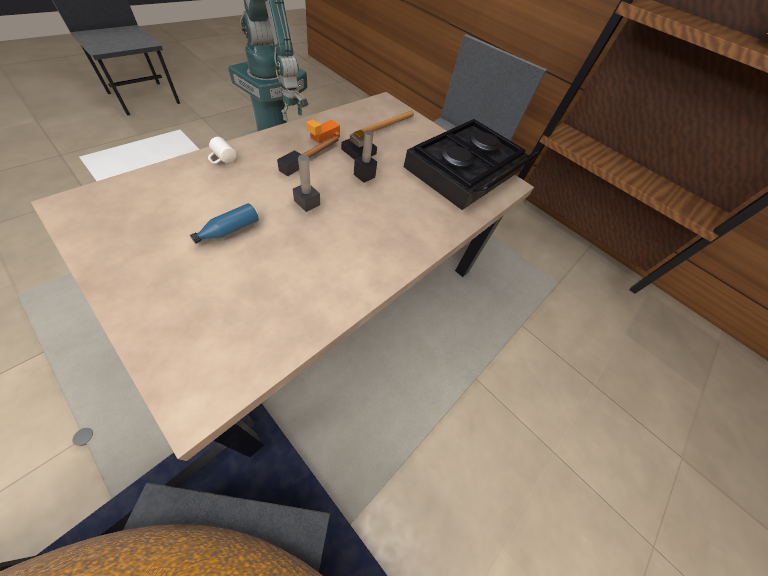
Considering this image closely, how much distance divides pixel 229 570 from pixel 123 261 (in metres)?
0.894

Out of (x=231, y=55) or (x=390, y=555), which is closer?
(x=390, y=555)

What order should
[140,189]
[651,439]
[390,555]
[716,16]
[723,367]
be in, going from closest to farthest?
[140,189], [390,555], [716,16], [651,439], [723,367]

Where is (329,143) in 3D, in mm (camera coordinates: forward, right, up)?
(1415, -251, 665)

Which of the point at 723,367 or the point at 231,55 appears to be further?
the point at 231,55

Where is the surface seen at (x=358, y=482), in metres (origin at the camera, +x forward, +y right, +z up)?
(1.327, -0.110, -0.839)

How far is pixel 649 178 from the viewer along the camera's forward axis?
171.0 centimetres

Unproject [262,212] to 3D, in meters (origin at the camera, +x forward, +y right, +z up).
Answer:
(1.160, -0.458, 0.285)

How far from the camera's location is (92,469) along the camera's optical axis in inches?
48.54

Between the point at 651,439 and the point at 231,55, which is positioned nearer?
the point at 651,439

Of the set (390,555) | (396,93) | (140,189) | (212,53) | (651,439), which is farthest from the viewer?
(212,53)

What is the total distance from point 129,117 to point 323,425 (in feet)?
9.555

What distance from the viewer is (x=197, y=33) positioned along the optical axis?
352.6cm

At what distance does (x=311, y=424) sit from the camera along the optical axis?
4.681 feet

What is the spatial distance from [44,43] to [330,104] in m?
2.770

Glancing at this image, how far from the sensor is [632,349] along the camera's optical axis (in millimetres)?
1930

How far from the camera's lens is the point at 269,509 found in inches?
34.02

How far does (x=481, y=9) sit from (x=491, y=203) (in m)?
1.752

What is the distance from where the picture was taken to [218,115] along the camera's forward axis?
269.5 cm

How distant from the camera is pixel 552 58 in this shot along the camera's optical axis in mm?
2009

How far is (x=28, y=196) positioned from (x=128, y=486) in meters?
2.019

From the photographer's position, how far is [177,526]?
0.792 m

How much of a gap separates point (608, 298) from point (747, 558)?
137.4 cm
